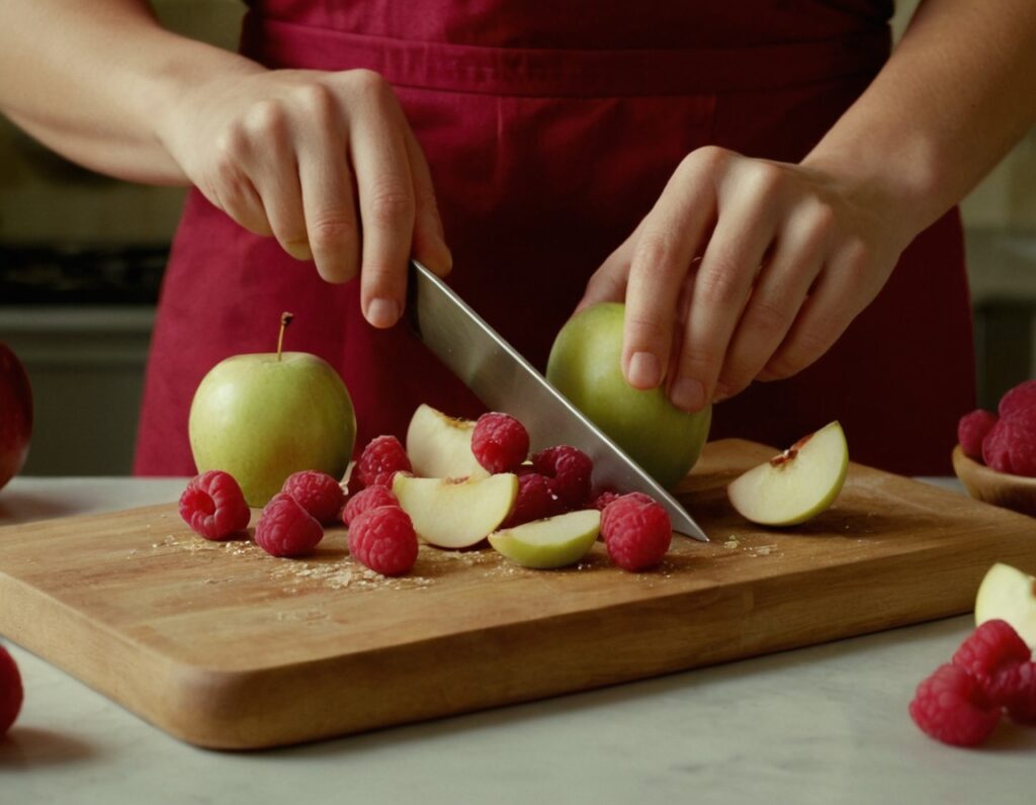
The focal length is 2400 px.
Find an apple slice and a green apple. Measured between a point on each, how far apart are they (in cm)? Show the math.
Apple slice: pixel (456, 507), depth ≈ 98.5 cm
Green apple: pixel (272, 421), depth ≈ 107.2 cm
Difference across the image ≈ 9.1 cm
Depth difference = 107.2 - 98.5 = 8.7 cm
Distance = √(difference across the image² + depth difference²) = √(9.1² + 8.7²) = 12.6 cm
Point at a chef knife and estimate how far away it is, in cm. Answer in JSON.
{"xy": [523, 388], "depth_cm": 106.3}
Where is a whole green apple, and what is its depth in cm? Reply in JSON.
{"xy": [619, 399], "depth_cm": 106.7}
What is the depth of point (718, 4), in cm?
117.3
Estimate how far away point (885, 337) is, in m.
1.237
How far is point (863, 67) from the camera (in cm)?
123.1
